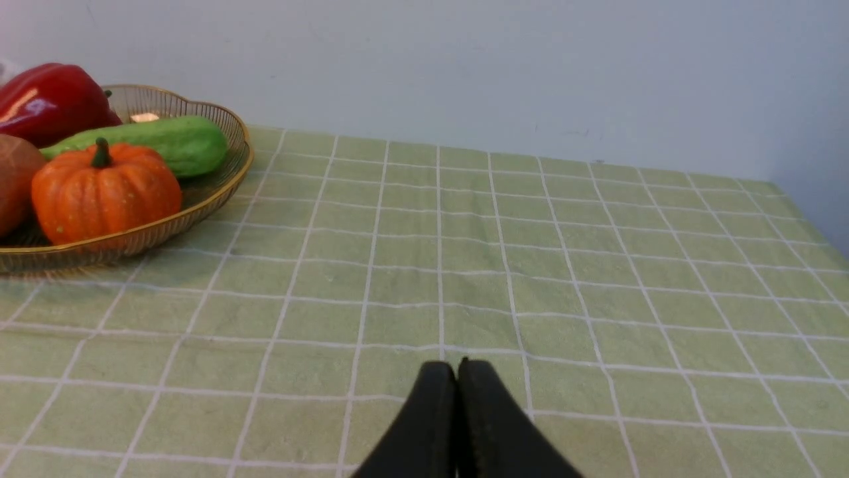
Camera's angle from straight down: 56°
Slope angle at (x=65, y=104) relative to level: 66°
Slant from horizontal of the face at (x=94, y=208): 57°
